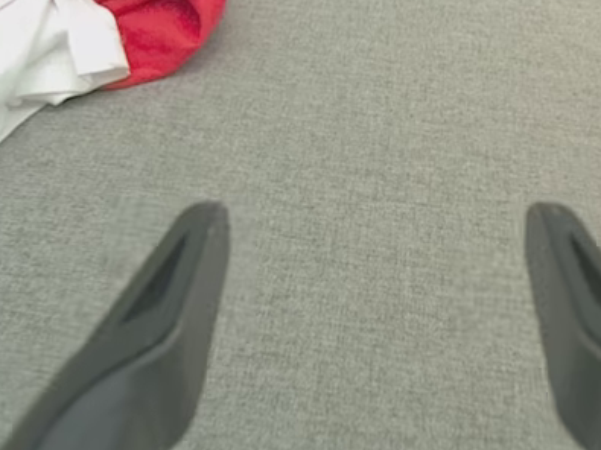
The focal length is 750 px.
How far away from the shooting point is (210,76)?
0.948ft

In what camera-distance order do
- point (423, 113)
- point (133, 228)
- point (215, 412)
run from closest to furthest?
point (215, 412)
point (133, 228)
point (423, 113)

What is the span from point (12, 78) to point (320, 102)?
10.6cm

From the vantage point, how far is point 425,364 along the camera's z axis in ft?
0.659

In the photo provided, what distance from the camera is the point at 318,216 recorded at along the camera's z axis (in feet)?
0.776

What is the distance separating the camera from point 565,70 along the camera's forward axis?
29.8cm

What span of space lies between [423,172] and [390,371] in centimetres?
7.9

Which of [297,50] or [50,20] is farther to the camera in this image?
[297,50]

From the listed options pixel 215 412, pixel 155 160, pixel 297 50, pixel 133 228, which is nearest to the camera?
pixel 215 412

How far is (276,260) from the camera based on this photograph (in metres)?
0.224

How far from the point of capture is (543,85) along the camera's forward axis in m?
0.289

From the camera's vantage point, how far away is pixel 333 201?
241 mm

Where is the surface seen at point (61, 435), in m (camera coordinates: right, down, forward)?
(-0.022, 0.019, 0.071)

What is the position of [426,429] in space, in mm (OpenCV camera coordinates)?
(32, 52, 190)

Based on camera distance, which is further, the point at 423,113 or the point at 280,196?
the point at 423,113

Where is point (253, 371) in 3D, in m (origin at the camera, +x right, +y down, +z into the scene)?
(-0.012, 0.039, 0.200)

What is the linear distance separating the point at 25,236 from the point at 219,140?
71 millimetres

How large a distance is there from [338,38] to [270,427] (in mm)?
179

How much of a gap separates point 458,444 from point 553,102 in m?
0.151

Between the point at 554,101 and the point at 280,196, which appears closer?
the point at 280,196

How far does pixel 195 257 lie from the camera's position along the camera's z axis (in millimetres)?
94

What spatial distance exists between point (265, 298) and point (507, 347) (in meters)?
0.069

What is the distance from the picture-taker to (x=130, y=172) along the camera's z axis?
9.83 inches
